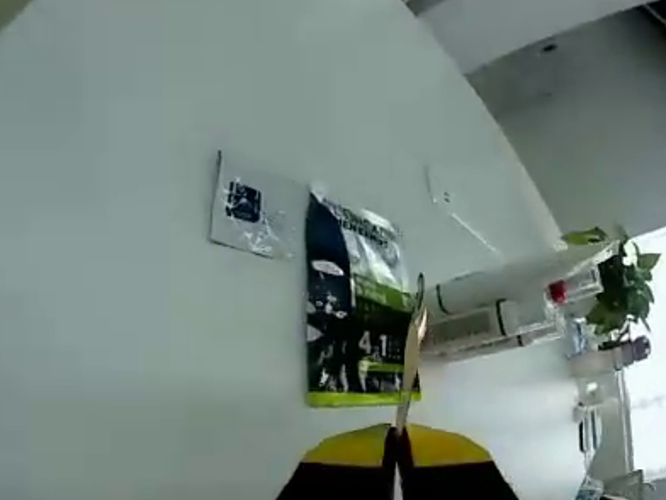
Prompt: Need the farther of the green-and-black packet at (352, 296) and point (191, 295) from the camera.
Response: the green-and-black packet at (352, 296)

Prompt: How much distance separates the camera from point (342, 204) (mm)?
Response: 286 mm

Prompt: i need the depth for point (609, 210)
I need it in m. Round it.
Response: 2.02 m

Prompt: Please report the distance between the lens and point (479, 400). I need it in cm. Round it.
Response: 36 cm

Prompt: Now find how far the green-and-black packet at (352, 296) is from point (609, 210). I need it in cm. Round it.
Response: 265 cm

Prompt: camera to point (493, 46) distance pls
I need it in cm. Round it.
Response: 223 cm

